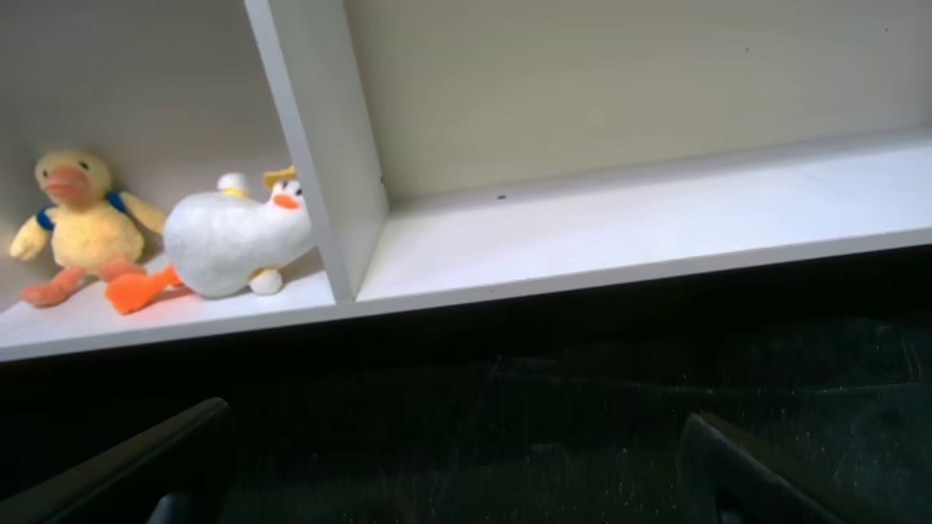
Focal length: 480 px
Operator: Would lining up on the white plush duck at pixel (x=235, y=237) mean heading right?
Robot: no
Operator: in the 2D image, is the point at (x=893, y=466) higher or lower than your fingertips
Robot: lower
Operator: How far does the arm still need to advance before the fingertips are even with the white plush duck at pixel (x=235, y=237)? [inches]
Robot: 8.7 inches
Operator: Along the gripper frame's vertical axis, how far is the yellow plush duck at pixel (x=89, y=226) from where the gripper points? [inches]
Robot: down: 3.4 inches
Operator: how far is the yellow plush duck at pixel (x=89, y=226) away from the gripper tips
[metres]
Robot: 0.439 metres
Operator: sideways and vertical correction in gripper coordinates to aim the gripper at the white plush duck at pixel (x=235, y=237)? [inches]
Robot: left: 6.4 inches, down: 2.5 inches
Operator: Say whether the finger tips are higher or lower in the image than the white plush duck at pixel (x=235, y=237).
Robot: lower
